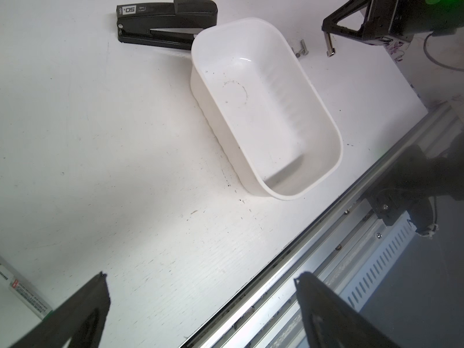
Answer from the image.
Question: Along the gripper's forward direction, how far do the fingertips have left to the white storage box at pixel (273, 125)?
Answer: Approx. 0.274 meters.

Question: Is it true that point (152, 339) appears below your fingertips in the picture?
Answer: Yes.

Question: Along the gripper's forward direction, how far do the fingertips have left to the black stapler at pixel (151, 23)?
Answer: Approx. 0.283 meters.

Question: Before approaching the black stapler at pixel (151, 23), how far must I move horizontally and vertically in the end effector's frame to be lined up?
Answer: You'd move 0.079 meters left and 0.140 meters up.

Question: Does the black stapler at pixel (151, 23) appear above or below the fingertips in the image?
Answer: The black stapler at pixel (151, 23) appears above the fingertips in the image.

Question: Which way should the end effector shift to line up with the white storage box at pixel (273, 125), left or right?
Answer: Confirmed: right.

